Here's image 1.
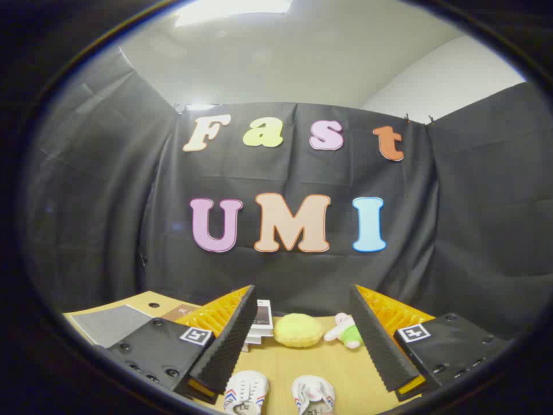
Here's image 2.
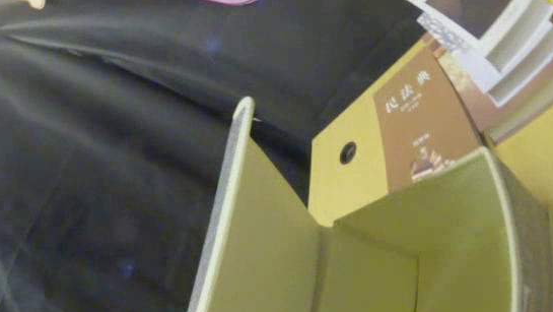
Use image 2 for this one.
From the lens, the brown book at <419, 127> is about 50.0 cm away.
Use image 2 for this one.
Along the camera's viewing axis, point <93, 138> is 85.2 cm out.
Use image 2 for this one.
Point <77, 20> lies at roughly 89.6 cm from the camera.
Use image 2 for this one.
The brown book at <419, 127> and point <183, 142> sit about 67.8 cm from each other.
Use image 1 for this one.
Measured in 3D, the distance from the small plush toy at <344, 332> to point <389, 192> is 85.4 cm.
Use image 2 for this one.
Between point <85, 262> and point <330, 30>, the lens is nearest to point <85, 262>.
